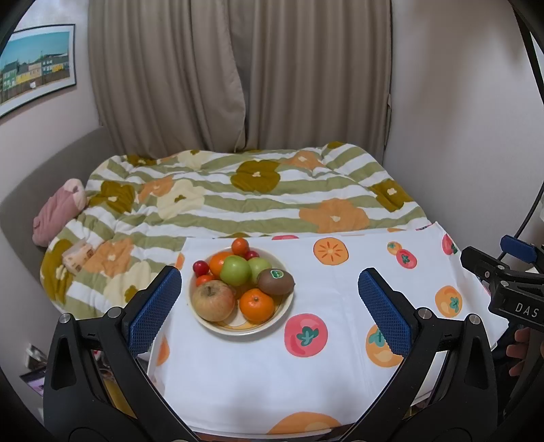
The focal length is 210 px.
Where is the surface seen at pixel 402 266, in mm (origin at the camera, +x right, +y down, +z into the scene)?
(303, 133, 400)

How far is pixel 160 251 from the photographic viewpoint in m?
0.709

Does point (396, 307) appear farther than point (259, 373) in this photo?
No

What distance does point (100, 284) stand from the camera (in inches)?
20.79

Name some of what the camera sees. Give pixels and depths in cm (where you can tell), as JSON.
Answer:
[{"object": "sticker", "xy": [276, 274], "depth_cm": 32.8}, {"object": "striped floral quilt", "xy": [238, 194], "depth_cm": 96.2}, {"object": "cream bowl", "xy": [279, 315], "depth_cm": 30.5}, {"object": "reddish apple", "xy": [213, 301], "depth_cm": 29.1}, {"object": "pink plush toy", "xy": [58, 211]}]

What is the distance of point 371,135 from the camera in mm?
1361

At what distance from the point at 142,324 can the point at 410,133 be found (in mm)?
1440

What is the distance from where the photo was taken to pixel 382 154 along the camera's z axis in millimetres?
1392

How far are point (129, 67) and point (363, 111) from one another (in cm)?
165.0

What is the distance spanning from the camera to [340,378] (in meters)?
0.231

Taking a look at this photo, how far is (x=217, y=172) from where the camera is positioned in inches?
44.17

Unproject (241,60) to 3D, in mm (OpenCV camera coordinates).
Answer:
(-178, -912, 1048)

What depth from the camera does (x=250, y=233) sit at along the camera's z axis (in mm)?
780

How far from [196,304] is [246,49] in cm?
133.4

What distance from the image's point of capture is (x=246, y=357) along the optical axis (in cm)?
27.3

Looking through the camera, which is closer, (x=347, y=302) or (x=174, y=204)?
(x=347, y=302)

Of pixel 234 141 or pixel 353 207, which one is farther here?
pixel 234 141

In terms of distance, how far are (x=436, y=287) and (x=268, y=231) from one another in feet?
1.939
